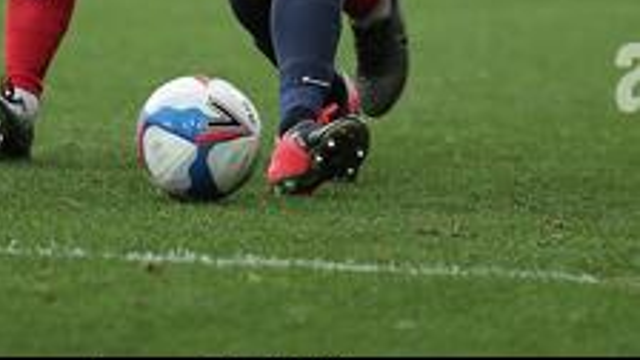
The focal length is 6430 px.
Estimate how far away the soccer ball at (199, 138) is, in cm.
1500.8
